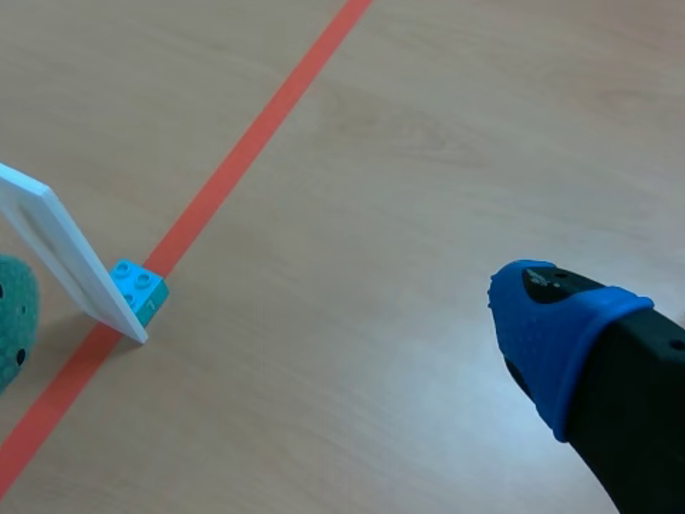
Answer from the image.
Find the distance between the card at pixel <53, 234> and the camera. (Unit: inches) 10 in
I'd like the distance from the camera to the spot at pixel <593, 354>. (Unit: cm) 9 cm
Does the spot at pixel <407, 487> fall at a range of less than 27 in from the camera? yes
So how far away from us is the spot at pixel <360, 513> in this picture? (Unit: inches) 12 in
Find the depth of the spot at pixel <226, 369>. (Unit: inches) 13 in
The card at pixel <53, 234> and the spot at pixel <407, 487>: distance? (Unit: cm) 22 cm
